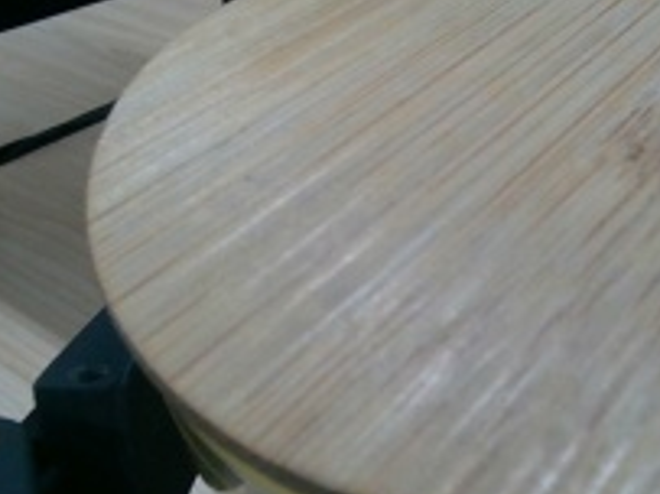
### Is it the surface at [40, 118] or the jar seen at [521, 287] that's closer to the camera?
jar seen at [521, 287]

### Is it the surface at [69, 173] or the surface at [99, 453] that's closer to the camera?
surface at [99, 453]

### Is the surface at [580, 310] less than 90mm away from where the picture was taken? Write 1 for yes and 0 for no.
1

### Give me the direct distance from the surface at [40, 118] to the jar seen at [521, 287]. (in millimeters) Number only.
475

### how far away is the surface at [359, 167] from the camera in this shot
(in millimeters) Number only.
50

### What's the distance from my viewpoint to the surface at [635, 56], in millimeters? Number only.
58

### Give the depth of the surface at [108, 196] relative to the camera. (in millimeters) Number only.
49

